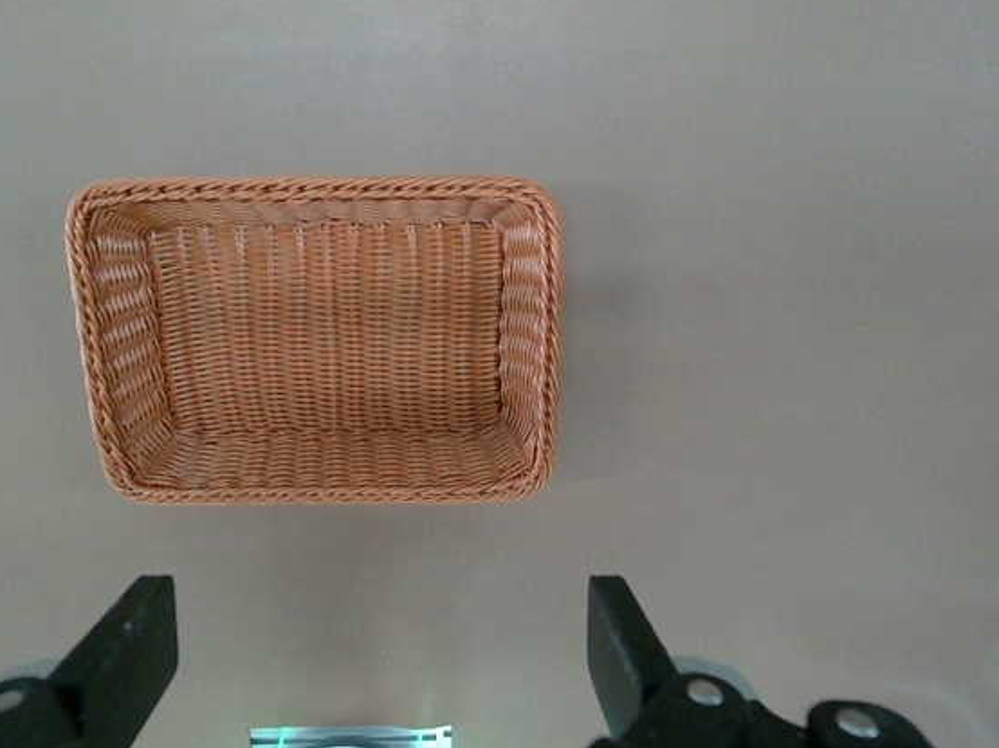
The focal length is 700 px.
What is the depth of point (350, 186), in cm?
47.4
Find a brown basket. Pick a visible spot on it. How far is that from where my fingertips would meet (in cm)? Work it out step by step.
Where the fingertips would meet: at (383, 591), depth ≈ 16.4 cm
Brown basket: at (314, 337), depth ≈ 56.1 cm
Ahead = object depth - fingertip depth = 56.1 - 16.4 = 39.7 cm
Right of the fingertips ≈ -8.0 cm
Down from the fingertips ≈ -5.3 cm
Straight-line distance = √(ahead² + right² + down²) = √(39.7² + (-8.0)² + (-5.3)²) = 40.8 cm
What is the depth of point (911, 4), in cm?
50.4
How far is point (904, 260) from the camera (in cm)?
55.3
